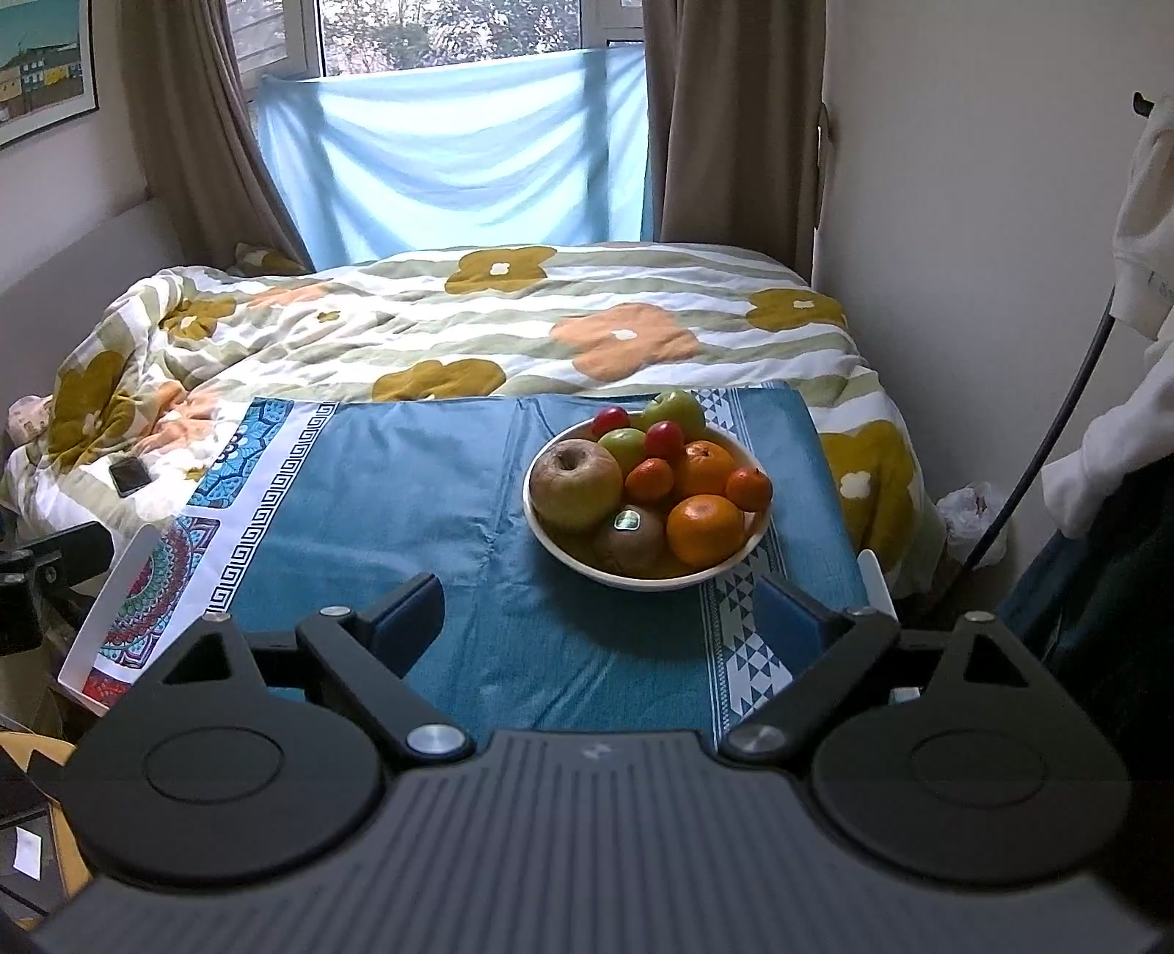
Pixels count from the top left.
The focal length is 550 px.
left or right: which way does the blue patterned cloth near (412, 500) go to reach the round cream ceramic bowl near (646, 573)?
right
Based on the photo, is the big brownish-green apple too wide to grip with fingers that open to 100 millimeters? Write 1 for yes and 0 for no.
0
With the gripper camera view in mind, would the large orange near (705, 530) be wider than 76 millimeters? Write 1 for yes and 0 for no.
0
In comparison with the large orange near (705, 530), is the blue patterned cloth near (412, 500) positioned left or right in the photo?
left
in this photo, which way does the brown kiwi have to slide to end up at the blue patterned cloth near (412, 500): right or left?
left
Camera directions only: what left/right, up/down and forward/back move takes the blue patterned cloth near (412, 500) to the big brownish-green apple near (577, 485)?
right by 153 millimeters, up by 20 millimeters, back by 81 millimeters
